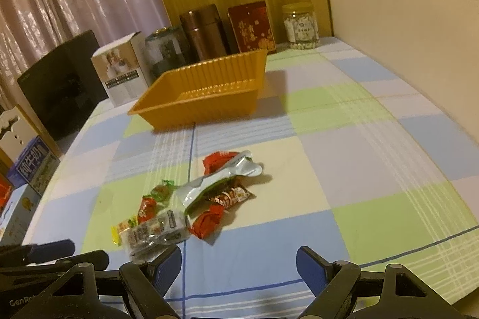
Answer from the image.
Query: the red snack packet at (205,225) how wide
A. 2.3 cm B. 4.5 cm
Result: A.
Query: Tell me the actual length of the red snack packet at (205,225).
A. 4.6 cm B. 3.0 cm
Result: A.
